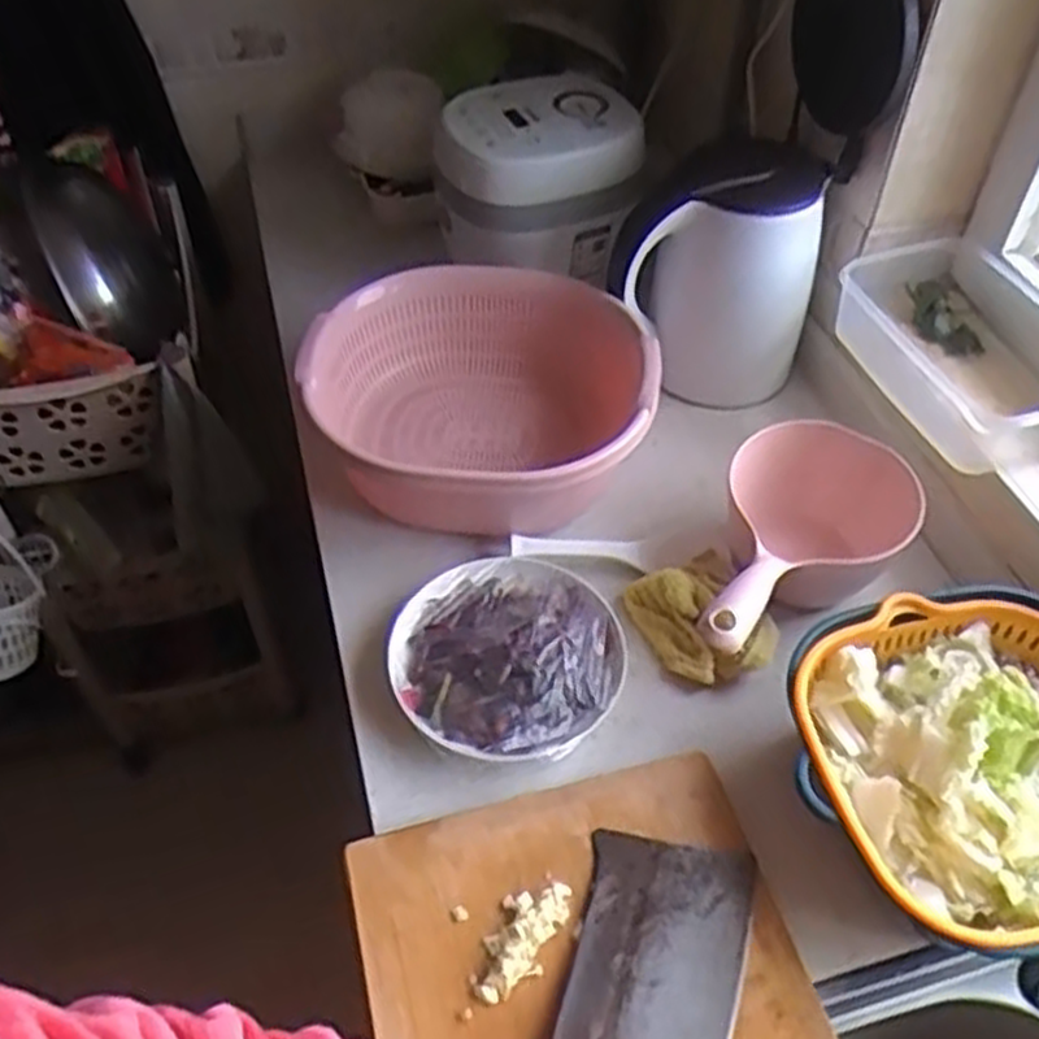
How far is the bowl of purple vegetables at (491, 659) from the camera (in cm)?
76.5
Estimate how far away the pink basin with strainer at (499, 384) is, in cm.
83.3
